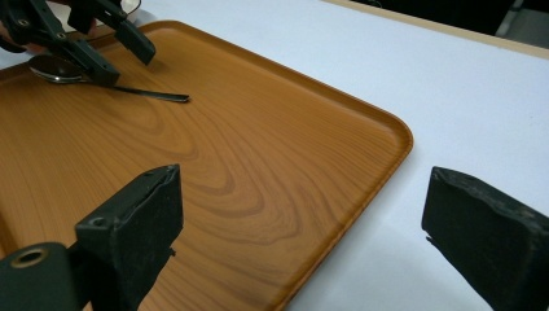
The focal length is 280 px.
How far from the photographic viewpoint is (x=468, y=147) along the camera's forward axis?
8.96 inches

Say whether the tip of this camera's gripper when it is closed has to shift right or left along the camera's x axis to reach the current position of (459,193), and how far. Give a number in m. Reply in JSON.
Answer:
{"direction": "right", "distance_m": 0.042}

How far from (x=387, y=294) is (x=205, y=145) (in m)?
0.165

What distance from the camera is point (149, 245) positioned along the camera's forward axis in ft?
0.242

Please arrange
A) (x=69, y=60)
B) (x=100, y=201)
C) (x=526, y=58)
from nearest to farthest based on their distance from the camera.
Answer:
(x=100, y=201)
(x=69, y=60)
(x=526, y=58)

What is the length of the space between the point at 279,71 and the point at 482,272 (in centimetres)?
26.4

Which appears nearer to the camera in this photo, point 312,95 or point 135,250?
point 135,250

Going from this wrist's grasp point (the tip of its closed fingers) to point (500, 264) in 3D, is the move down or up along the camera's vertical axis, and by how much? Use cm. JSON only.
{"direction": "down", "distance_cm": 1.7}

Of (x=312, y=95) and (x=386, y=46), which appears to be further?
(x=386, y=46)

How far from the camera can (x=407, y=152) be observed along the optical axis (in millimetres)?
213

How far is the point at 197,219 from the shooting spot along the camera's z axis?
0.183m

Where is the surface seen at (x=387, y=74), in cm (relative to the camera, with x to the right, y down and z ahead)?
(12.5, -8.9, 30.6)

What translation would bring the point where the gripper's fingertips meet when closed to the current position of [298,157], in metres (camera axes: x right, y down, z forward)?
(0.011, -0.007, 0.107)

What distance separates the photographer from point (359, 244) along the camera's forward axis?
172mm

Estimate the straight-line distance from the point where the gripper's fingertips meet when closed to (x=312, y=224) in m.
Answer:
0.077

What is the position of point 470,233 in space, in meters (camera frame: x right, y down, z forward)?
(0.052, 0.020, 0.074)

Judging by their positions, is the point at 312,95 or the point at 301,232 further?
the point at 312,95

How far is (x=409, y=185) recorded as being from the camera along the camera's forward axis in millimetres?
202

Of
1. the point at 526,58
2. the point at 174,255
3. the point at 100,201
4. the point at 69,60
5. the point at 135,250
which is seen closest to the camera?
the point at 135,250

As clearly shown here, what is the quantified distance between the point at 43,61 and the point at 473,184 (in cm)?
40.7

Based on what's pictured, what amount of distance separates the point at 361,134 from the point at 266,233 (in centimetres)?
12.0

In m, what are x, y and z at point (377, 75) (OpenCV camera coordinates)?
(0.113, -0.087, 0.304)

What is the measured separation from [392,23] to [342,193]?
1.040ft

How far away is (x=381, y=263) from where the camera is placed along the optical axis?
164 mm

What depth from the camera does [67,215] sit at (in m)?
0.188

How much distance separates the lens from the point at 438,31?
14.87 inches

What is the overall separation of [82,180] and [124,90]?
118 millimetres
